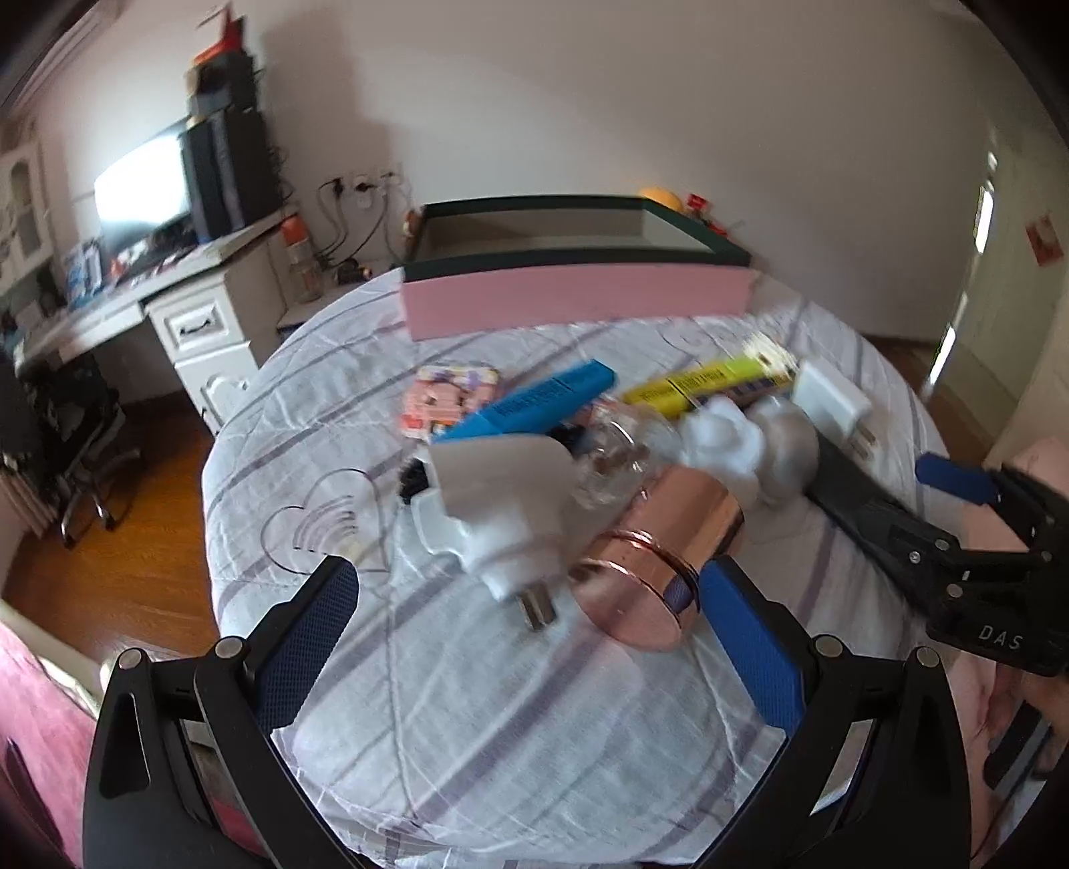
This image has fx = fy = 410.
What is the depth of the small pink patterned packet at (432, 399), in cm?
22.3
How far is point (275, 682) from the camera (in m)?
0.06
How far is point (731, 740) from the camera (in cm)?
9.7
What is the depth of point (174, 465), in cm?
115.5
